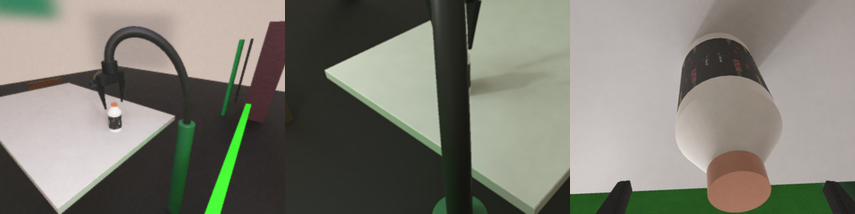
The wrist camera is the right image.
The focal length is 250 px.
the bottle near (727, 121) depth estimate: 13 centimeters
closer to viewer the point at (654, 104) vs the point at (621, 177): the point at (654, 104)
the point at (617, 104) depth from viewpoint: 25 centimeters
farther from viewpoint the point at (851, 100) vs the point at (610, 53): the point at (851, 100)
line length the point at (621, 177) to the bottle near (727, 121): 23 centimeters
